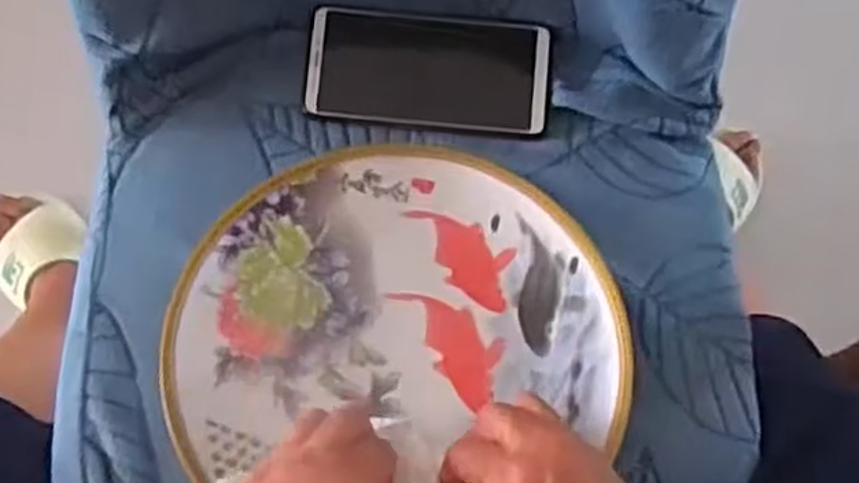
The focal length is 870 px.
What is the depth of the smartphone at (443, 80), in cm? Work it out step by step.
Edge pixels: (306, 61), (551, 82)
Real size parallel to the image plane ~ 16.0 cm
Size in the image = sqrt((551 - 306)**2 + (82 - 61)**2) = 246 px
Depth = focal length * real size / size in the image = 870 * 16.0 / 246 = 56.6 cm
